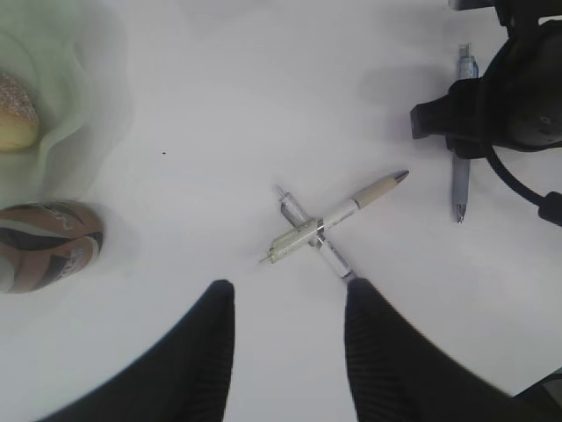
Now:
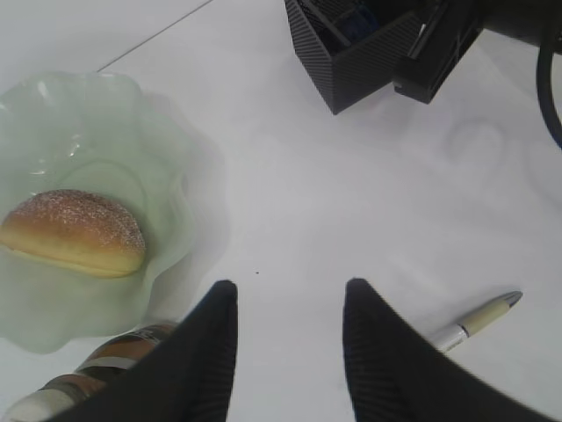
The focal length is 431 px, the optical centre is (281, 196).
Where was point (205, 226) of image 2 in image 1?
[106, 103]
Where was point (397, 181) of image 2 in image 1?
[305, 63]
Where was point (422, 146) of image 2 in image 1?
[332, 28]
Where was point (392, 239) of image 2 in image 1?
[298, 121]
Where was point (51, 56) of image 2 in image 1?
out of view
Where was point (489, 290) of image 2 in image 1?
[381, 169]
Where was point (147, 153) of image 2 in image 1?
[33, 16]
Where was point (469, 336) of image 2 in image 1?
[360, 208]
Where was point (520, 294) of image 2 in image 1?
[407, 172]
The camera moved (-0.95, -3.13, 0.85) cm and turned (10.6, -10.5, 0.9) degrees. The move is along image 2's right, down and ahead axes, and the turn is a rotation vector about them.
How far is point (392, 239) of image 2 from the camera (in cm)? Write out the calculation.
Match in image 1: (298, 121)
Lens distortion: small
Without the rotation = (298, 121) rotated by (-10.6, 10.5, -0.9) degrees = (377, 200)
Shift in y = 200 - 239 = -39 px
Pixels from centre = 200 - 196 = 4 px
Depth = (focal length * move down - pixels from centre * move ahead) / shift = (431 * (-3.13) - 4 * 0.85) / (-39) = (-1349.03 - 3.4) / (-39) = -1352.43 / (-39) = 34.7 cm
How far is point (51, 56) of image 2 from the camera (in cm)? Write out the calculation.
Match in image 1: out of view, so can't triangulate
Estimated depth ~ 42.1 cm
